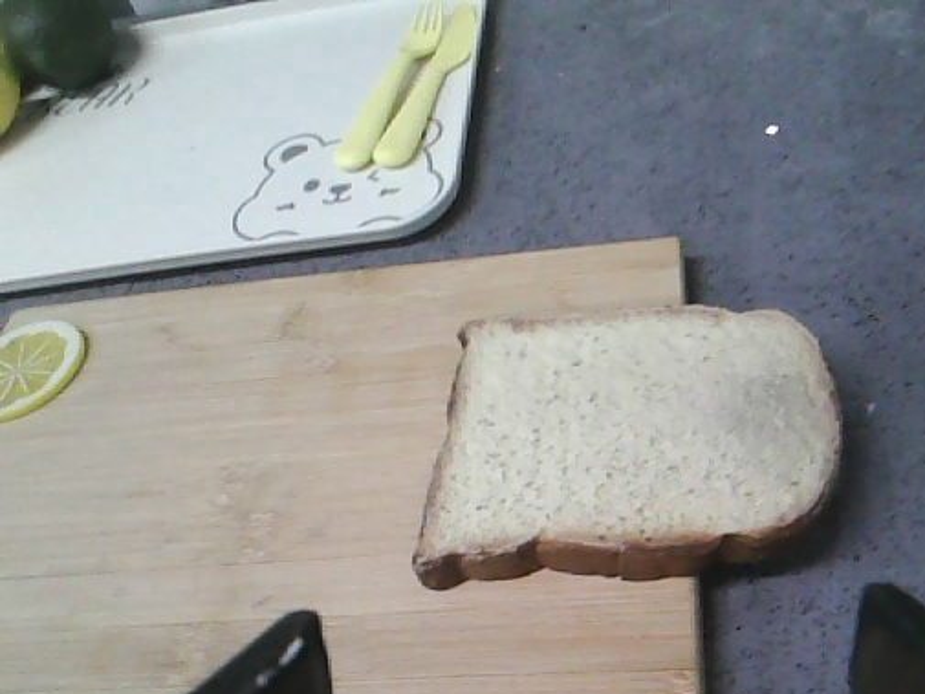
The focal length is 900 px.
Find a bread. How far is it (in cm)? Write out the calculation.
Pixel: (649, 444)
Edges: (440, 453), (839, 433)
Size in pixels = √((839 - 440)² + (453 - 433)²) = 400 px
True size ≈ 13.5 cm
Distance from the camera = focal length · true size / size in pixels = 900 · 13.5 / 400 = 30.4 cm
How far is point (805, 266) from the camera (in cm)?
38.6
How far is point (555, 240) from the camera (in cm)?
42.7
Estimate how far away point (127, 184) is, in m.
0.520
